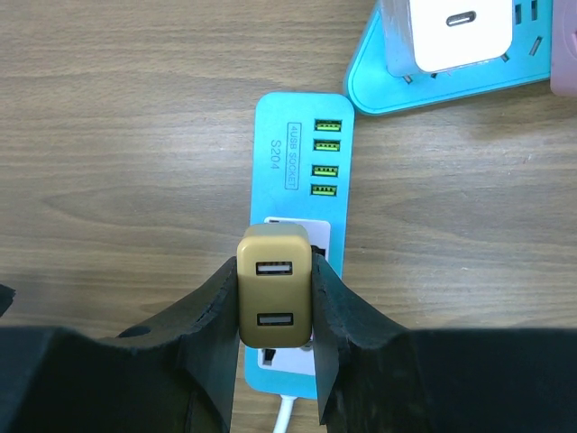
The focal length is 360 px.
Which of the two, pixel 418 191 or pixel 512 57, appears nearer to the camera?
pixel 512 57

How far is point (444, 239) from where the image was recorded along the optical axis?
0.657 feet

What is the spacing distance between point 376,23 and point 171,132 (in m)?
0.128

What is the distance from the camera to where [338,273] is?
0.181 m

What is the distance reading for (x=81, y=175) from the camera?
0.740 feet

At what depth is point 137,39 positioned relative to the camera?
0.210 metres

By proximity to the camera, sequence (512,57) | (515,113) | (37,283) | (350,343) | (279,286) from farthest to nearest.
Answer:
(37,283), (515,113), (512,57), (279,286), (350,343)

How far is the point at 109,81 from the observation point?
8.48 inches

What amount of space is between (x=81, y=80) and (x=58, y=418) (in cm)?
24.0

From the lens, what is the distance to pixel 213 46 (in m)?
0.204

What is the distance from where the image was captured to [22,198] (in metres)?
0.233

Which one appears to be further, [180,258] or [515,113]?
[180,258]

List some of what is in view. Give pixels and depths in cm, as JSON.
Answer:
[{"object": "white charger", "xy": [451, 45], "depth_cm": 10.9}, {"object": "tan two-port USB plug", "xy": [274, 284], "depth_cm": 11.3}, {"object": "blue power strip", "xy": [302, 171], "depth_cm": 17.6}]

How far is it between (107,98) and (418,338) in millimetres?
237

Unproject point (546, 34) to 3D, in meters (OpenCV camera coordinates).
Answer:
(0.111, -0.079, 0.152)

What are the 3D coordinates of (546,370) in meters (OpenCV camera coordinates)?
(0.024, 0.014, 0.033)

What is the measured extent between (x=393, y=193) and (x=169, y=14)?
165 mm

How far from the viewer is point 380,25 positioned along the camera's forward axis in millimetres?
158
